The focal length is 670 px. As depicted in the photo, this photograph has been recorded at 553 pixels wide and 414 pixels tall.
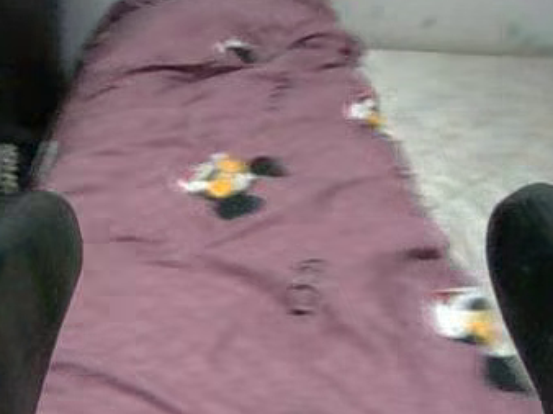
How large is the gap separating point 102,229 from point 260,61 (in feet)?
1.747

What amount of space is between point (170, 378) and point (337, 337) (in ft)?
0.462

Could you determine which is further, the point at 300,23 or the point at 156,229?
the point at 300,23

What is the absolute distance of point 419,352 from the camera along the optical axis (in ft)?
1.751

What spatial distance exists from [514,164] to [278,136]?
12.86 inches

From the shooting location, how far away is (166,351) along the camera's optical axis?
51.9 cm

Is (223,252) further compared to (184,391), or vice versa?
(223,252)

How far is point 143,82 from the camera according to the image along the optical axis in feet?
3.276

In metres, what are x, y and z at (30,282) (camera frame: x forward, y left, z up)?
(0.080, 0.030, -0.009)

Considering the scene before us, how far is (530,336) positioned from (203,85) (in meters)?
0.962

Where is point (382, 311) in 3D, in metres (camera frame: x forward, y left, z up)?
(0.573, -0.089, -0.089)

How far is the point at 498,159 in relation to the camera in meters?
0.932

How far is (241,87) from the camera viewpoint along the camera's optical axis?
102.4cm

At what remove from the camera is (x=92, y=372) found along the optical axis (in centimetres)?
49.0

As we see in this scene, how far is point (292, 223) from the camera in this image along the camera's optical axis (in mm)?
704

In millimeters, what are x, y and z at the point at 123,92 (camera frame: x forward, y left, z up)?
(971, 227, 170)

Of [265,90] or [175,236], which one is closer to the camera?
[175,236]

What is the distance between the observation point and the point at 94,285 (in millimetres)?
591

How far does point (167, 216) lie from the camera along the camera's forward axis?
27.82 inches

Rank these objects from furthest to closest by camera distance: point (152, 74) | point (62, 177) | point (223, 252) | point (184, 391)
point (152, 74)
point (62, 177)
point (223, 252)
point (184, 391)

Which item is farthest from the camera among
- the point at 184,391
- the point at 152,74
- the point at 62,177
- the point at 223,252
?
the point at 152,74

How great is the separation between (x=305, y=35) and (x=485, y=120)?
355 mm

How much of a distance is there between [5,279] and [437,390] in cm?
46.9
